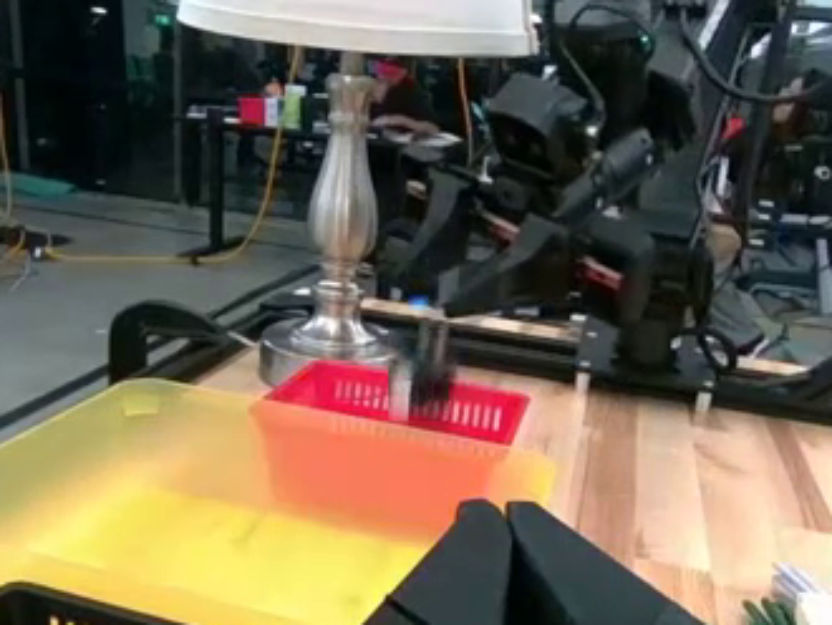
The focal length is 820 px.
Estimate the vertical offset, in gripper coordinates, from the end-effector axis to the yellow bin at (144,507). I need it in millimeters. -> 163 mm down.
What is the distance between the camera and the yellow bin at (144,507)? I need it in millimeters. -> 467 mm.
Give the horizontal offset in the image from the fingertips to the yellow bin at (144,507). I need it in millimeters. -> 177 mm to the left.
